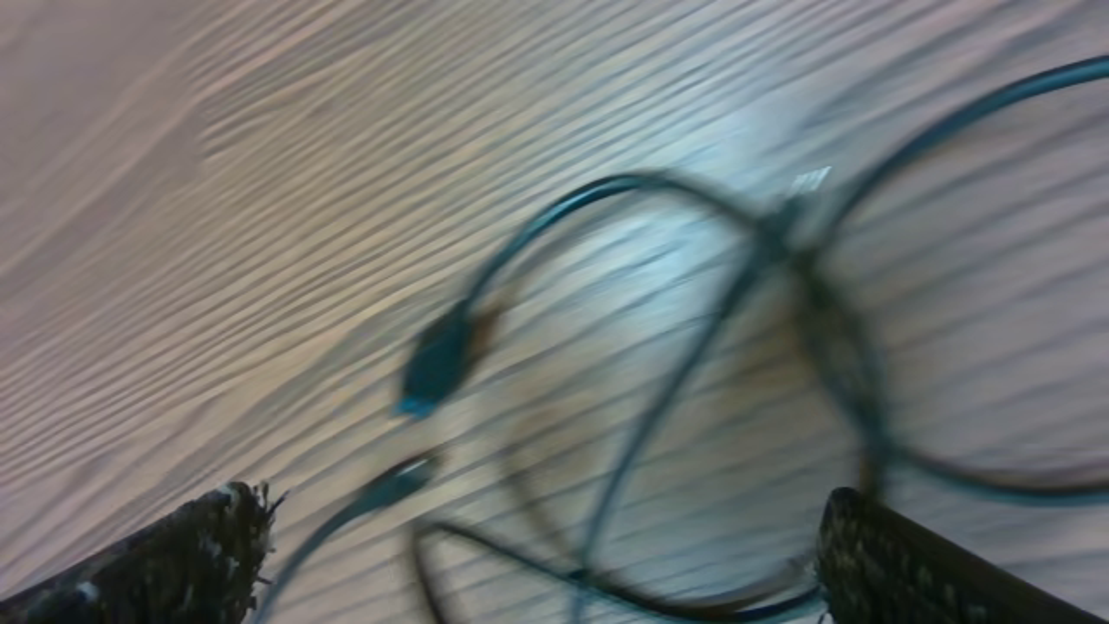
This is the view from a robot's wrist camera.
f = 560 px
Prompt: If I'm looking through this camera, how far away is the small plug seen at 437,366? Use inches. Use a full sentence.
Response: Seen from the camera, the small plug seen at 437,366 lies at a depth of 7 inches.

